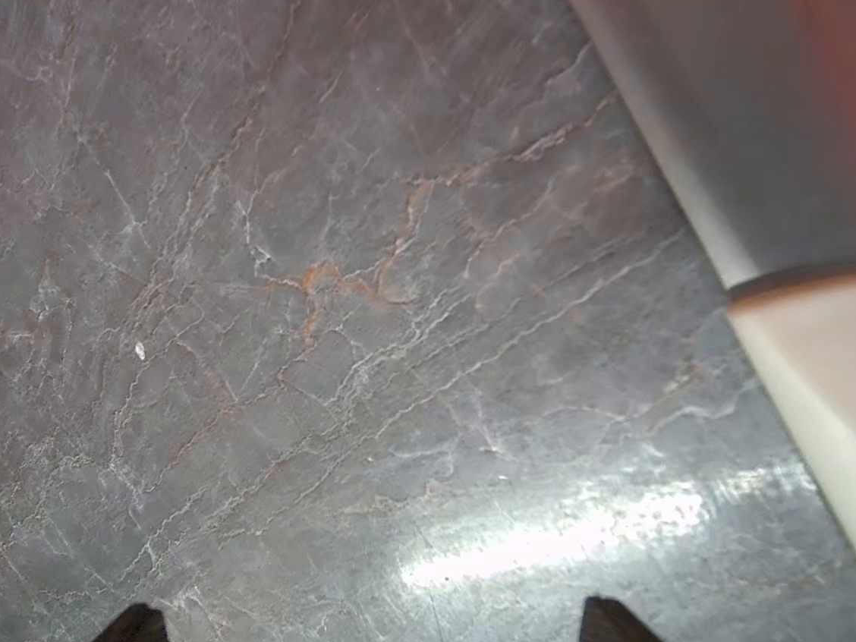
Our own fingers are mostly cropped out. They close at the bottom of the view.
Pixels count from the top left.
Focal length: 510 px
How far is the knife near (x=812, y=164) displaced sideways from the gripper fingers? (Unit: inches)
right 4.1

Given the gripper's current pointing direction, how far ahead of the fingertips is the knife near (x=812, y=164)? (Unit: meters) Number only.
0.062

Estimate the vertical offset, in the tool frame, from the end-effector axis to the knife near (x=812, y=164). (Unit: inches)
up 2.8

